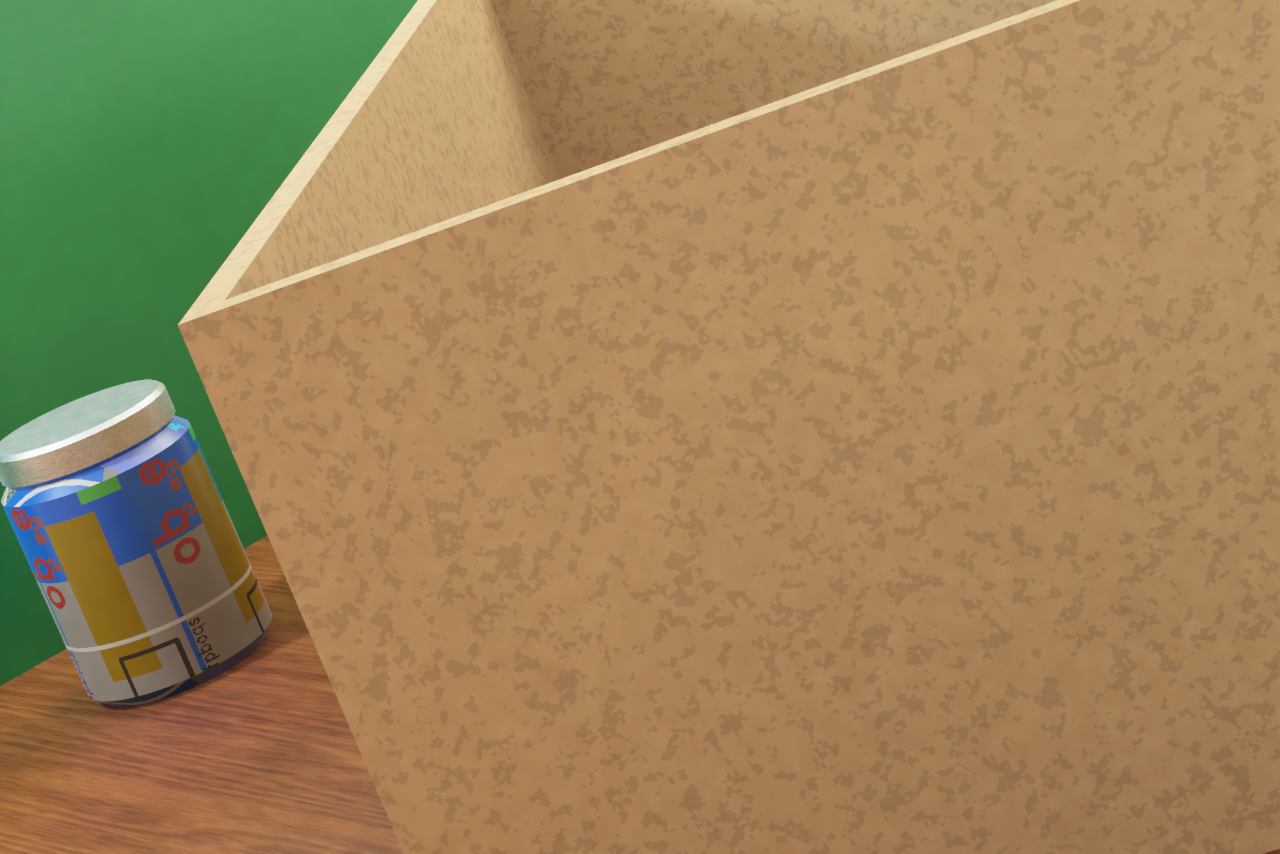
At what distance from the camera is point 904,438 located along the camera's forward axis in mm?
792

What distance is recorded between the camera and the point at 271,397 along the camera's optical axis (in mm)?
798

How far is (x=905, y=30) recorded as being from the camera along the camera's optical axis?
1.356 m

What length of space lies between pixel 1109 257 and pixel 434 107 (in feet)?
1.413

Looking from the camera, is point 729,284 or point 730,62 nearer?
point 729,284

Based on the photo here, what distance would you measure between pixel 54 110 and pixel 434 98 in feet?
1.041

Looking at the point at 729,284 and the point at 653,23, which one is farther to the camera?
the point at 653,23

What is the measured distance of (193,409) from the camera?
4.798 ft

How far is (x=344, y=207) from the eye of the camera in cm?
96.5

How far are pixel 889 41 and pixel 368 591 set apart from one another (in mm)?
607

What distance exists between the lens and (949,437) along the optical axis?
2.597 ft

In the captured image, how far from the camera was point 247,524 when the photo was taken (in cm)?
147.8

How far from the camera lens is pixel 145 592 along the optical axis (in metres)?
1.282

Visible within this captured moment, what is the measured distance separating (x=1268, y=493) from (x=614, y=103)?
0.622m

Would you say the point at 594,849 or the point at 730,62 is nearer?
the point at 594,849

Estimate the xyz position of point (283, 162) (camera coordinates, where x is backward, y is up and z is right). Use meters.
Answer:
(-1.488, 0.121, -0.163)

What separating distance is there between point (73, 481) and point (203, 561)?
0.061 meters

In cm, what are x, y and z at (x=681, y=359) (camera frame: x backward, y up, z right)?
(-79.0, 1.6, 1.0)

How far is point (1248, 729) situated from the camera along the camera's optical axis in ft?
2.654

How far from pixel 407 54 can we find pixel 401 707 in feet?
1.250

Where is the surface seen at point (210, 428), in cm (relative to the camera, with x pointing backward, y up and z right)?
(-146.7, -0.1, -19.3)
